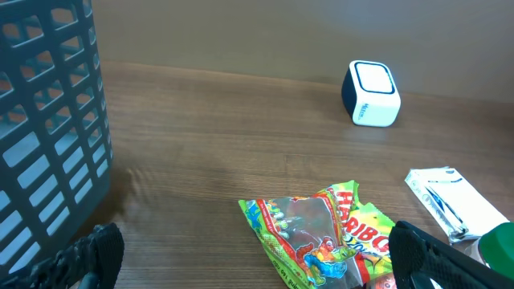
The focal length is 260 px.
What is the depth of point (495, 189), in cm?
41.4
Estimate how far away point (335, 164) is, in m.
0.42
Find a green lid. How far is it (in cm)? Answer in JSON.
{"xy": [496, 241], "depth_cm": 24.8}
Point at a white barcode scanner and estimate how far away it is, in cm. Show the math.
Position in the image: (372, 101)
Edge pixels: (341, 91), (398, 95)
Size in pixels = √((398 − 341)² + (95 − 91)²) = 57 px
Physical size ≈ 11.1 cm
Depth = focal length × physical size / size in pixels = 260 × 11.1 / 57 = 50.6 cm
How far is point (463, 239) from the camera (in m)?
0.32
